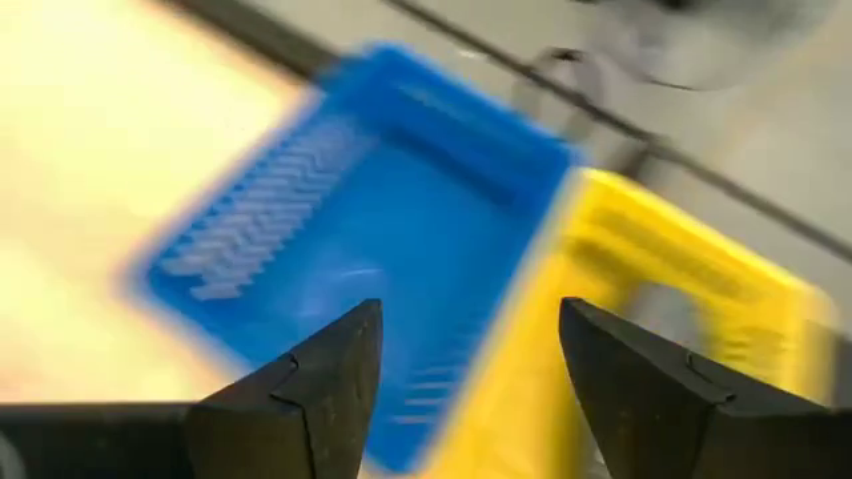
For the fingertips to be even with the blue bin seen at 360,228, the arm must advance 4.5 in.
